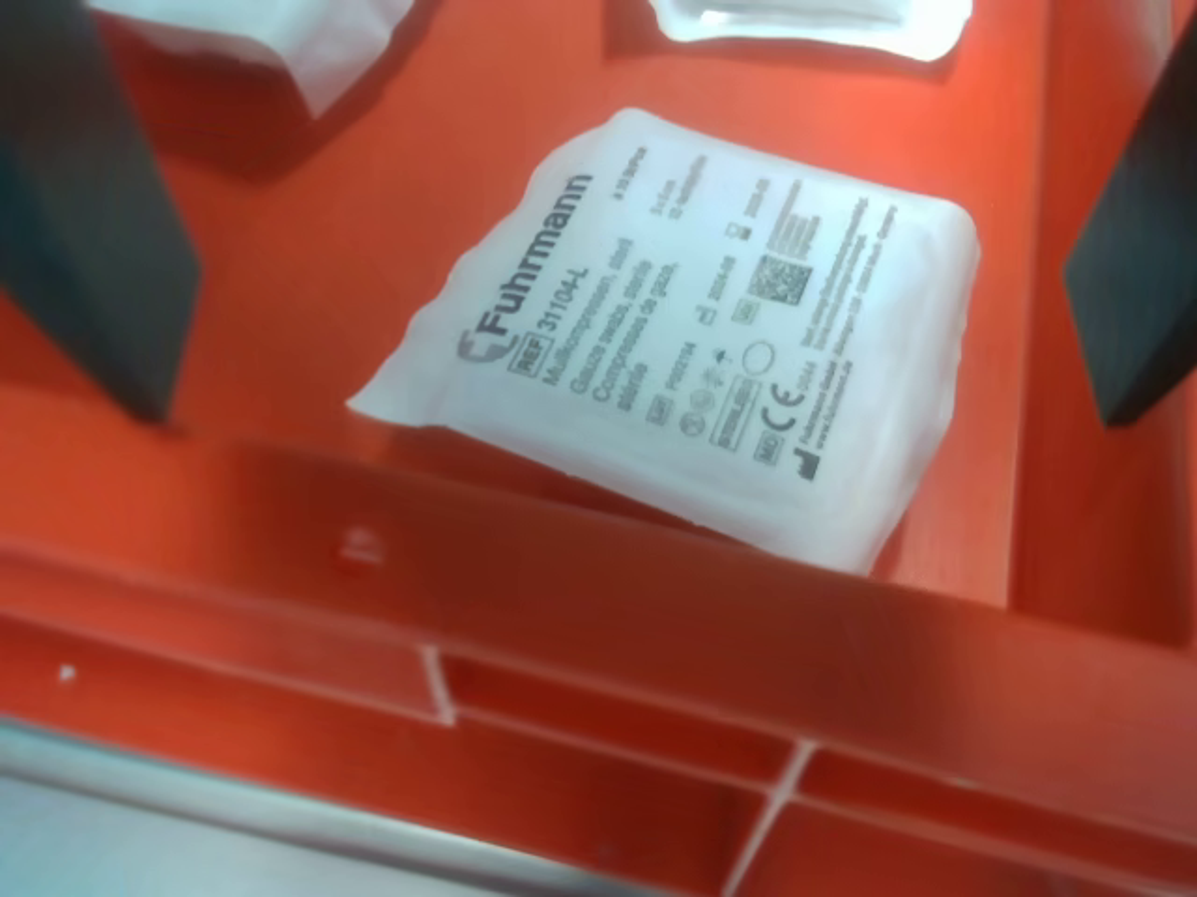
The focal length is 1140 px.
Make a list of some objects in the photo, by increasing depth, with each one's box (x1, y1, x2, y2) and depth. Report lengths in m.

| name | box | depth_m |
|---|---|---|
| red plastic bin | [0, 0, 1197, 895] | 0.098 |
| white gauze packet | [350, 110, 980, 572] | 0.172 |

